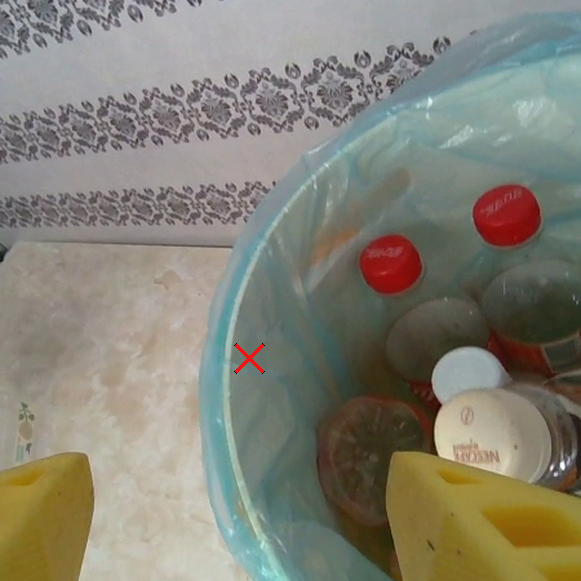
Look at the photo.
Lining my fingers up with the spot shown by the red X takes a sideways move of 0.5 cm to the right.
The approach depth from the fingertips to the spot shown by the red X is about 10.7 cm.
